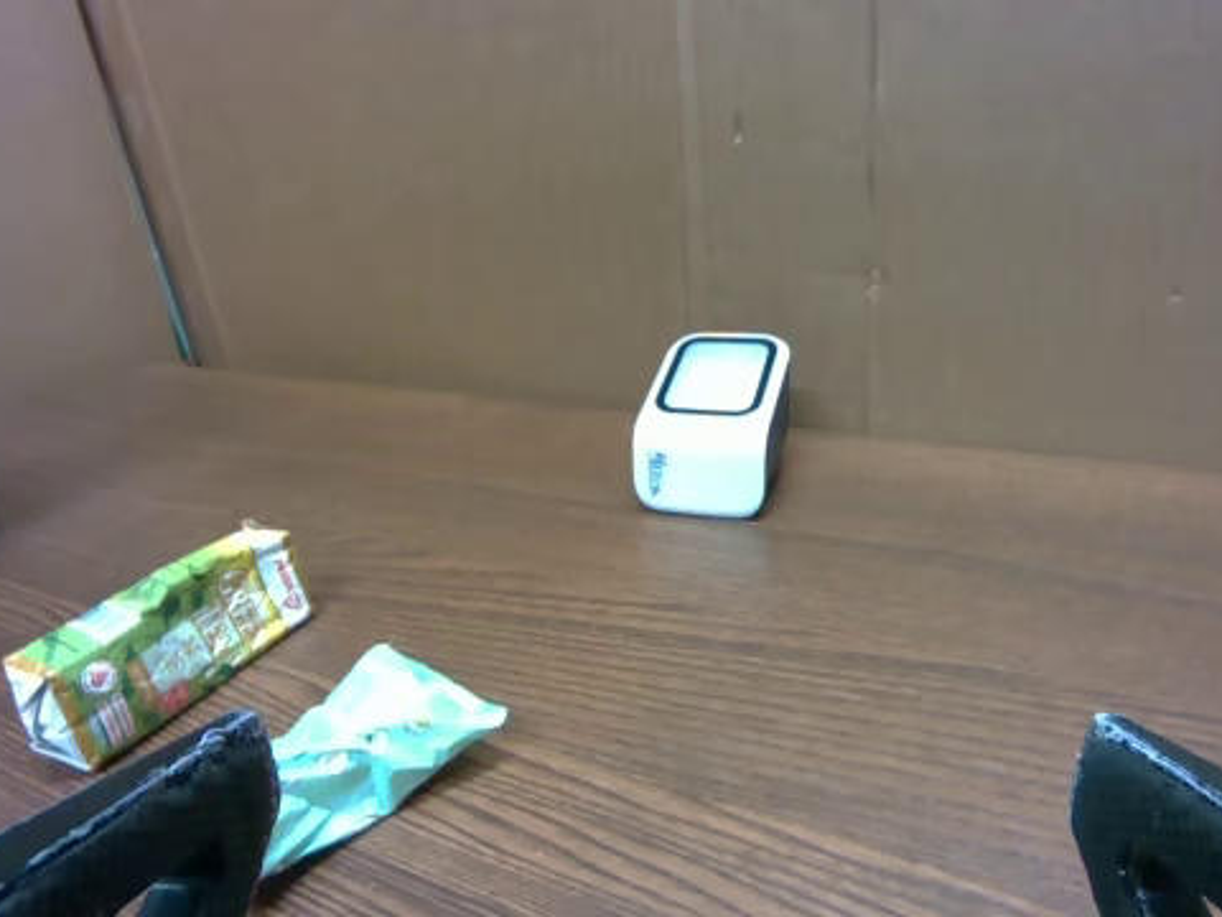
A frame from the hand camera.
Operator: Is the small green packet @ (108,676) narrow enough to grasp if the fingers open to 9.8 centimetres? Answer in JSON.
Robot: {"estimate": true}
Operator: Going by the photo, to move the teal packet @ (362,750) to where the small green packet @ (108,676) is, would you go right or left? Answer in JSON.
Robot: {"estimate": "left"}
